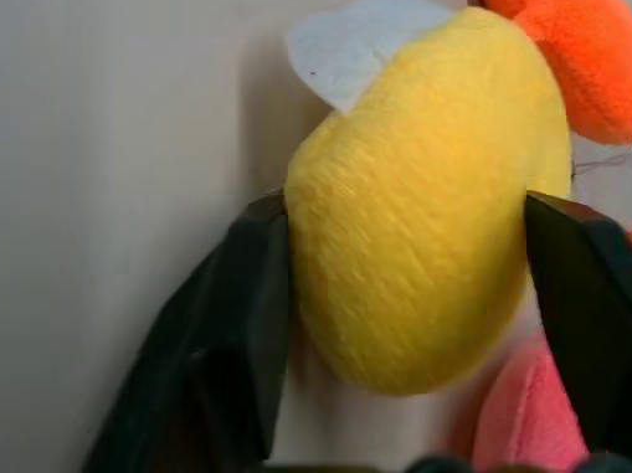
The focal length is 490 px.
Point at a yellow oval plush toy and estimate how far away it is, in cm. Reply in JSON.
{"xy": [407, 186], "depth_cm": 8.4}
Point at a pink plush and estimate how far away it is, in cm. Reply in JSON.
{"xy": [529, 426], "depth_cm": 11.4}
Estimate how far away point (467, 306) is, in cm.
8.7
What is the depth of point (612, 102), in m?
0.194
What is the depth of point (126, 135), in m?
0.084
